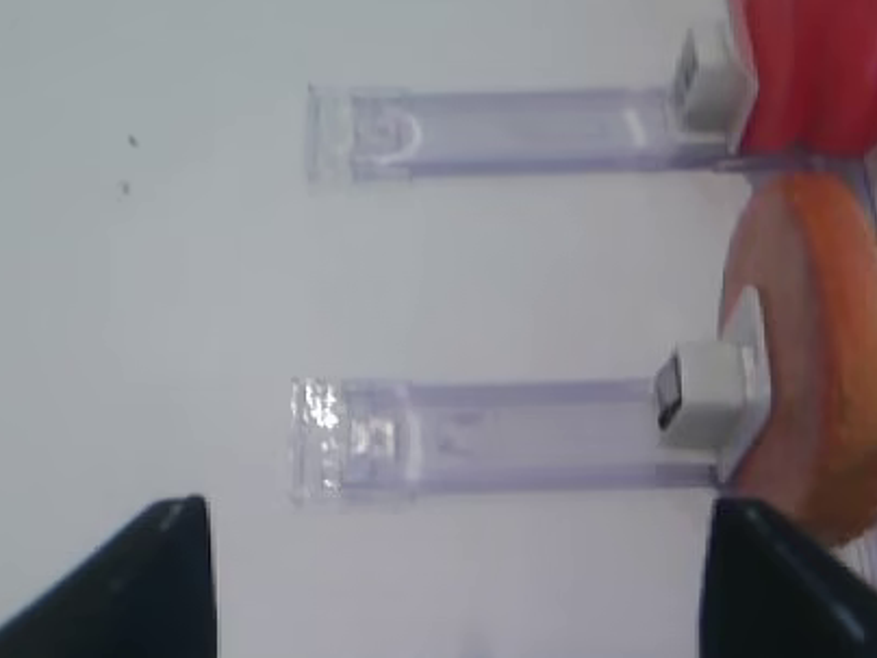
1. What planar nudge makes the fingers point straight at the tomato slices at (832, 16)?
Relative to where the gripper currently aims, the tomato slices at (832, 16) lie 11.1 cm to the right and 3.2 cm up.
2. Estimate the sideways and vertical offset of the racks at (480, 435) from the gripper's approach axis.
The sideways and vertical offset from the gripper's axis to the racks at (480, 435) is 1.0 cm to the right and 8.6 cm down.
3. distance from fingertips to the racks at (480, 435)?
Measured at the fingertips, my distance to the racks at (480, 435) is 19.8 cm.
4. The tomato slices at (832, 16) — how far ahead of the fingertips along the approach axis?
The forward offset of the tomato slices at (832, 16) from the gripper's fingertips along the tool axis is 20.9 cm.
